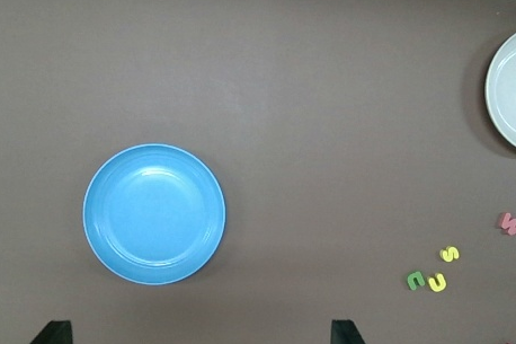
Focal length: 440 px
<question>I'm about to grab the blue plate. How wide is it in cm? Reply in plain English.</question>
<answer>Around 20.0 cm across.</answer>
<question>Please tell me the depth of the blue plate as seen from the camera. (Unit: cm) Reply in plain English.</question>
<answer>It's roughly 62.8 cm from the lens.</answer>
